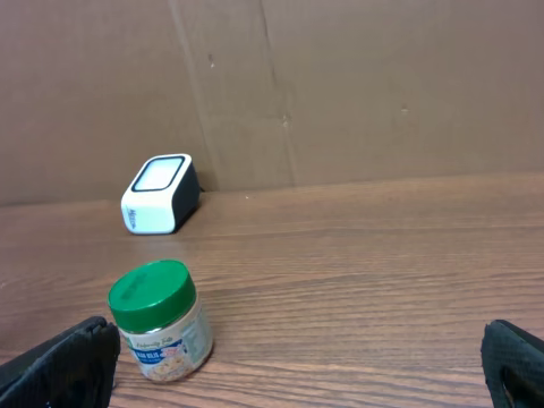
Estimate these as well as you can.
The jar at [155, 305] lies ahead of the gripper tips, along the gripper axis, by 148 millimeters.
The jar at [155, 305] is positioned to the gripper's left.
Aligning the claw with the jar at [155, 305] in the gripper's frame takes 116 millimeters left and 116 millimeters down.
